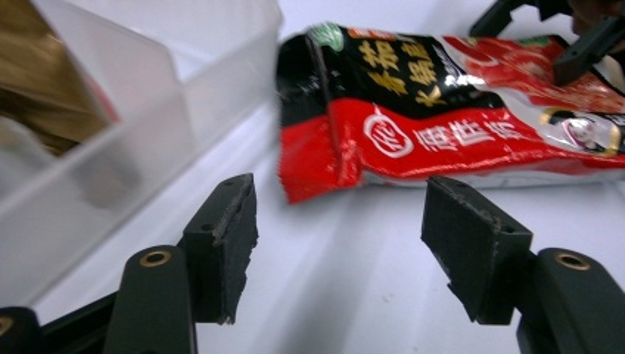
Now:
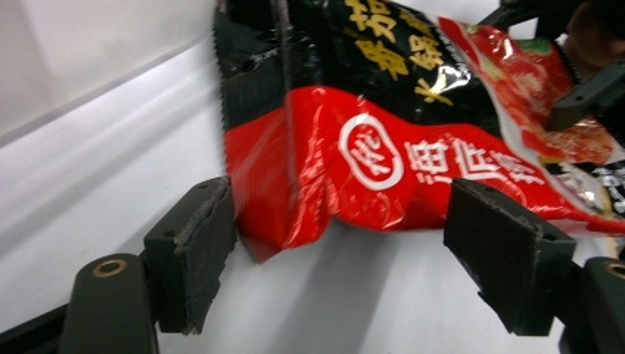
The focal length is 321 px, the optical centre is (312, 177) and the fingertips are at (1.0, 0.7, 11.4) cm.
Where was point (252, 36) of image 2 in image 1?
[301, 77]
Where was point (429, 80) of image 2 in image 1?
[426, 92]
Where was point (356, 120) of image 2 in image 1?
[375, 118]
